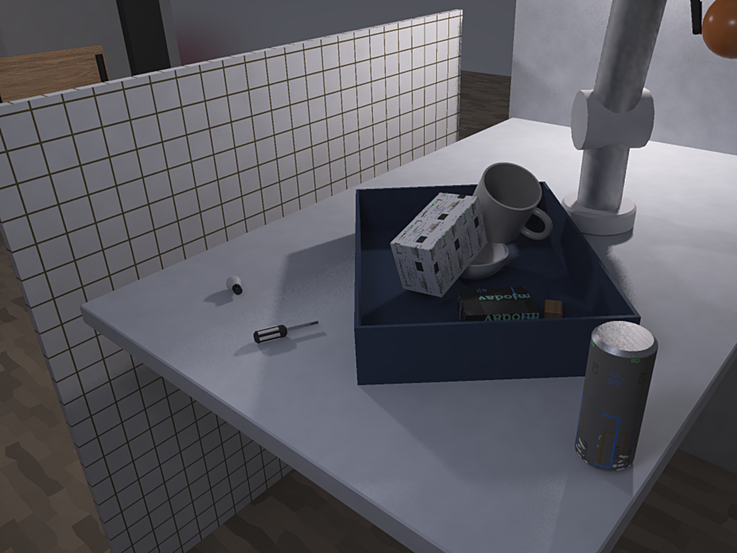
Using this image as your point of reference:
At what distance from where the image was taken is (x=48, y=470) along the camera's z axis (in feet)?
5.555

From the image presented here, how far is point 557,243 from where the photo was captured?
95.5 cm

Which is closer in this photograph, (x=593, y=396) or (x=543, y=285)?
(x=593, y=396)

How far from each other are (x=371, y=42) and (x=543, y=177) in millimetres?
490

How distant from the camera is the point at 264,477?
158.7 centimetres

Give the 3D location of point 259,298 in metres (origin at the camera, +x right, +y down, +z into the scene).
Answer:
(-0.150, 0.030, 0.889)

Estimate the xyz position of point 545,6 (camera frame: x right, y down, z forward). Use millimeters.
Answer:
(398, -609, 1461)

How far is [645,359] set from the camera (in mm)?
527

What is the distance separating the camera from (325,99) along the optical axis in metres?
1.364

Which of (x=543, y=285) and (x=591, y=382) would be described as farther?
(x=543, y=285)

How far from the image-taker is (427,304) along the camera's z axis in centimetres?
85.1

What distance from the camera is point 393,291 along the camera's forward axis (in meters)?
0.884

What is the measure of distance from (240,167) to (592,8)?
83.0cm

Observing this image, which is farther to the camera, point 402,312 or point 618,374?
point 402,312

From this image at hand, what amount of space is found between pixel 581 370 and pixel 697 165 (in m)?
0.773

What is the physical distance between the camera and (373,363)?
701 mm

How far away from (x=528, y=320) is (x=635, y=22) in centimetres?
45.2
